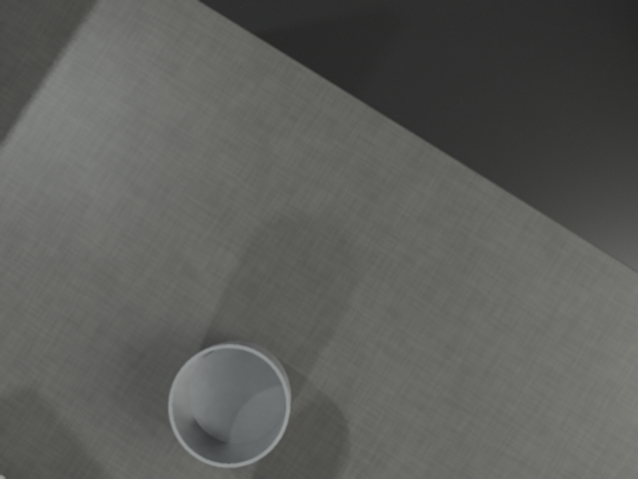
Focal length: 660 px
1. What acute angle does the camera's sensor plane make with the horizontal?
about 3 deg
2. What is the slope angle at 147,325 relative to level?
about 0 deg
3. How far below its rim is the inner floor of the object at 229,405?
about 0.077 meters
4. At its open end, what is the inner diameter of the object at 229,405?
about 0.128 meters
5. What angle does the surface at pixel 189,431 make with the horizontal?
about 88 deg
